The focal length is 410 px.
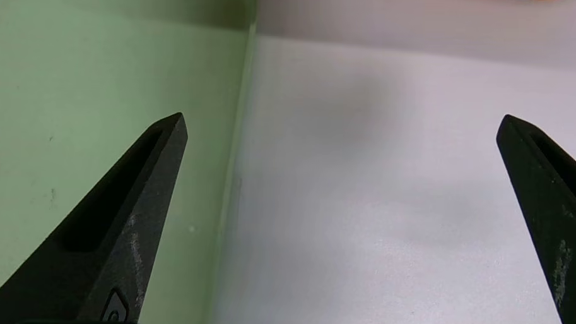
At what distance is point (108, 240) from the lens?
0.270 ft

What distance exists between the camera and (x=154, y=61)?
0.257 m

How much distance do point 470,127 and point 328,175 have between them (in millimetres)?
91

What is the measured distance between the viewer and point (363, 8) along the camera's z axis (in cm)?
25.3

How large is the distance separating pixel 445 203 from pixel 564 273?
152 mm

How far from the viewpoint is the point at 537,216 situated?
10.3 cm

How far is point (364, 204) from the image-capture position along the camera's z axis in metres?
0.242

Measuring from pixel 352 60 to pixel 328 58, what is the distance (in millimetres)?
15

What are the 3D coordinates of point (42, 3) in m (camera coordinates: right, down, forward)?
(-0.156, -0.101, 0.264)

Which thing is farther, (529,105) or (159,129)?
(529,105)

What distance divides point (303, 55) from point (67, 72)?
5.79 inches

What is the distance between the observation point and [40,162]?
25.5 centimetres

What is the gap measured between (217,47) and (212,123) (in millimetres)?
48

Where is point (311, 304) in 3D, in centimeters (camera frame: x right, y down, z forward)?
(1.4, 8.2, 23.9)

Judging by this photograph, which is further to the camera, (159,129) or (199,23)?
(199,23)

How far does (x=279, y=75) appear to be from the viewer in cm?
25.3

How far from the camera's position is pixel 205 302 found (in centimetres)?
24.2

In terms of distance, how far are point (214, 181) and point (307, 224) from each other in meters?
0.061

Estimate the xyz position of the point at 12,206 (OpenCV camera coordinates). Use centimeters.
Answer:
(-16.6, 2.6, 25.4)

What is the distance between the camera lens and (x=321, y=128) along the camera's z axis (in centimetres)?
24.8
